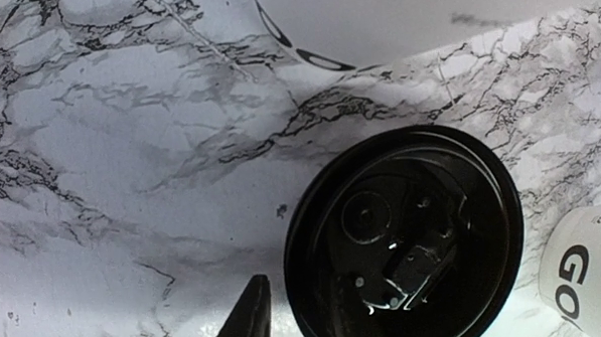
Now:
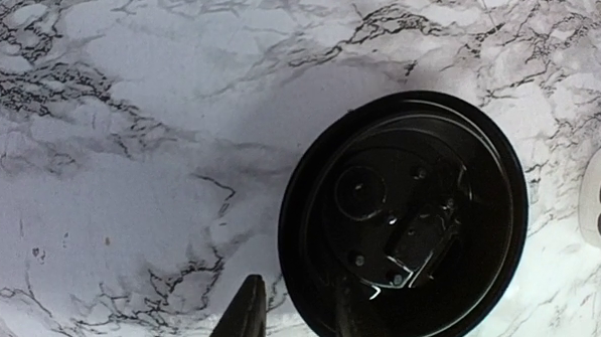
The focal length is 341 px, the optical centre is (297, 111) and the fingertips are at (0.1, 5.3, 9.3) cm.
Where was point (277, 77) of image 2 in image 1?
[208, 174]
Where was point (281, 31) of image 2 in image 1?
[211, 126]
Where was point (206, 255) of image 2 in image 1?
[155, 329]
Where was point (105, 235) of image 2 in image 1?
[66, 307]
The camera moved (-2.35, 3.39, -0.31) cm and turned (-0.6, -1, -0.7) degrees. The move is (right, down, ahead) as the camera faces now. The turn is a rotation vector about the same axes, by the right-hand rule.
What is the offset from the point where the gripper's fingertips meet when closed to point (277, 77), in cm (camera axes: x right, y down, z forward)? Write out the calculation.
Match in image 1: (208, 174)
Lens distortion: small
Without the rotation = (208, 174) rotated by (0.6, 1, 0.7) degrees = (214, 169)
Shift in y = 169 − 77 = 92 px
Pixels from centre = 169 − 111 = 58 px
Depth = (focal length × move down − pixels from centre × move ahead) / shift = (341 × 3.39 − 58 × (-0.31)) / 92 = (1155.99 − (-17.98)) / 92 = 1173.97 / 92 = 12.8 cm
Right of the camera = (x − centre x) × depth / focal length = (277 − 297) × 12.8 / 341 = -0.8 cm
Down from the camera = (y − centre y) × depth / focal length = (77 − 111) × 12.8 / 341 = -1.3 cm
From the fingertips = (right, down, depth) − fingertips = (-0.8, -1.3, 12.8) − (0.1, 5.3, 9.3) = (-0.9, -6.6, 3.5) cm
Between the fingers? no
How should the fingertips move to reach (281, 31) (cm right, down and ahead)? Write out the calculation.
Match in image 1: (211, 126)
Lens distortion: small
Without the rotation = (211, 126) rotated by (0.6, 1, 0.7) degrees = (217, 121)
Shift in y = 121 − 31 = 90 px
Pixels from centre = 121 − 111 = 10 px
Depth = (focal length × move down − pixels from centre × move ahead) / shift = (341 × 3.39 − 10 × (-0.31)) / 90 = (1155.99 − (-3.1)) / 90 = 1159.09 / 90 = 12.9 cm
Right of the camera = (x − centre x) × depth / focal length = (281 − 297) × 12.9 / 341 = -0.6 cm
Down from the camera = (y − centre y) × depth / focal length = (31 − 111) × 12.9 / 341 = -3.0 cm
From the fingertips = (right, down, depth) − fingertips = (-0.6, -3.0, 12.9) − (0.1, 5.3, 9.3) = (-0.7, -8.3, 3.6) cm
Between the fingers? no
